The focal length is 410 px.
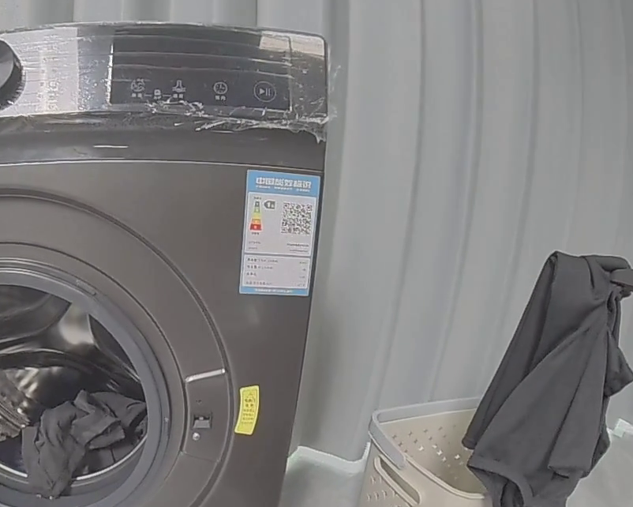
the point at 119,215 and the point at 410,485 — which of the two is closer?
the point at 119,215

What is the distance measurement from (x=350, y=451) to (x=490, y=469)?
0.695 meters

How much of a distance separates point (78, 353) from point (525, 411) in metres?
0.685

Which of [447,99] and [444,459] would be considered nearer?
[444,459]

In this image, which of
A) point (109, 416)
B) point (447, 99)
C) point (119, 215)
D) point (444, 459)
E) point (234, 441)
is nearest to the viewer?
point (119, 215)

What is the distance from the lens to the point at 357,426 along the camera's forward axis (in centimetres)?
110.2

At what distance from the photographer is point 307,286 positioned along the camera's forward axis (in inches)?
15.42

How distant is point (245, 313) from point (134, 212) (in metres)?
0.137

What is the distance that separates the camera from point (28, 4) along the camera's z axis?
0.669m

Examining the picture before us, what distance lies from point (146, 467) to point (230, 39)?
42.9cm

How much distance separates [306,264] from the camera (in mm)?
388

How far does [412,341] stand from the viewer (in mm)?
1115

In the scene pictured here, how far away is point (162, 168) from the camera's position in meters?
0.334

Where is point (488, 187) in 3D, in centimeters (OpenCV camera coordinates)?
(44.8, -17.9, 110.3)

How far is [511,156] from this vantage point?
3.614ft

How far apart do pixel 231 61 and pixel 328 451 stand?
42.44 inches

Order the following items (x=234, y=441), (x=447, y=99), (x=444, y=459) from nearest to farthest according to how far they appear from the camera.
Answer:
(x=234, y=441) → (x=444, y=459) → (x=447, y=99)

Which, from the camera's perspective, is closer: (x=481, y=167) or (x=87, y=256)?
(x=87, y=256)

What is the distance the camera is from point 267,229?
0.371 m

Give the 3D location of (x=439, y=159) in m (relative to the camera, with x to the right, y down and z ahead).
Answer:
(0.306, -0.235, 1.058)

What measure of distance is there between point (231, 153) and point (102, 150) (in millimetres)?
110

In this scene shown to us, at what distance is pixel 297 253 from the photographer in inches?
15.11

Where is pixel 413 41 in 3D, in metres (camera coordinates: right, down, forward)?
(0.247, -0.498, 0.976)
